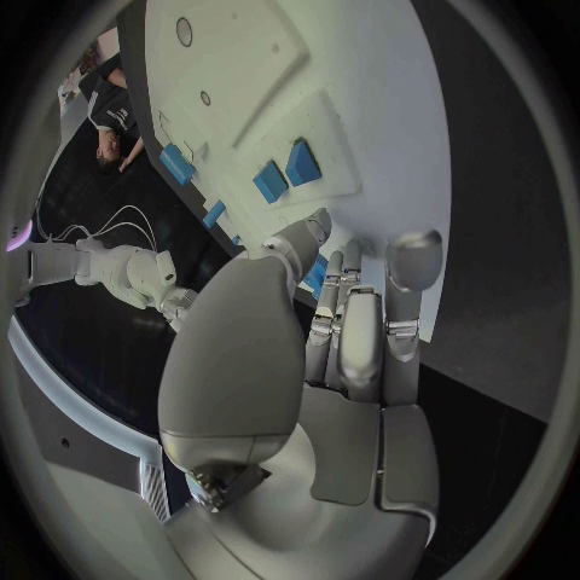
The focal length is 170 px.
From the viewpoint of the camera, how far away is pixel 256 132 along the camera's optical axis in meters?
0.108

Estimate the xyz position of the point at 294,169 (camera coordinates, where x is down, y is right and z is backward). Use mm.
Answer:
(-55, 1, -84)

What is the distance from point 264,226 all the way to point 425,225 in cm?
19.9

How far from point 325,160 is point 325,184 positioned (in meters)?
0.016

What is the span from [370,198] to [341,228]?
0.040 meters

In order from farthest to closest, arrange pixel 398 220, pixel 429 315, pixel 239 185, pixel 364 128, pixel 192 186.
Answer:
pixel 192 186 > pixel 239 185 > pixel 429 315 > pixel 398 220 > pixel 364 128

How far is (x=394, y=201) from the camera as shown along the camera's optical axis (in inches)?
3.34

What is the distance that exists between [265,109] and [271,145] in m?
0.022

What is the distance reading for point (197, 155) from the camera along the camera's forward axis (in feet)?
0.530

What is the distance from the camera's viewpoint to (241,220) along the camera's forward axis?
236mm

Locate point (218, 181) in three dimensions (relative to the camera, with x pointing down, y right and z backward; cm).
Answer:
(-12.5, -10.6, -20.2)

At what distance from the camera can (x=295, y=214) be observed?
16.0cm

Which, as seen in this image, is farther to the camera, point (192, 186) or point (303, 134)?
point (192, 186)

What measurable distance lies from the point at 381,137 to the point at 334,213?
2.57 inches

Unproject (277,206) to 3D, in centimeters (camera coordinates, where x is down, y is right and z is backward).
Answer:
(-6.7, -1.5, -15.4)

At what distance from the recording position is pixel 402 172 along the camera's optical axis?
0.069 m

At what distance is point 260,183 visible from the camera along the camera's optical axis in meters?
0.113

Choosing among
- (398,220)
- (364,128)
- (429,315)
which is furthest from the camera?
(429,315)

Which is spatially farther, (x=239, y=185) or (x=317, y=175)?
(x=239, y=185)

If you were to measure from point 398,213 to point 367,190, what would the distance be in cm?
2.3

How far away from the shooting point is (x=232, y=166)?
0.533 ft

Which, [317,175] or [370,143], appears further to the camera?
[317,175]

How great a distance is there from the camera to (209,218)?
0.723 feet
